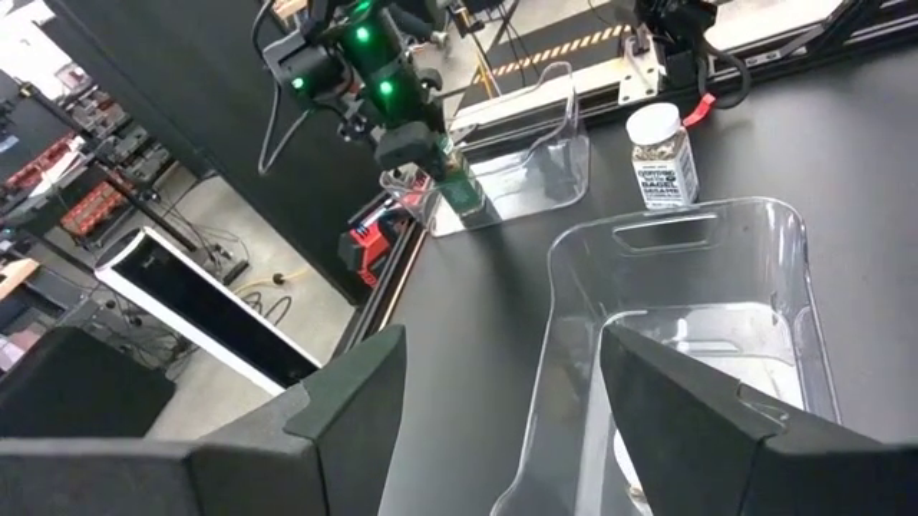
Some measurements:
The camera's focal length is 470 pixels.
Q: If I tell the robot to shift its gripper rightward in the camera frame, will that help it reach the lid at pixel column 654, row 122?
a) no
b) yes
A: b)
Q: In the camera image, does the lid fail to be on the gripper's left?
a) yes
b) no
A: a)
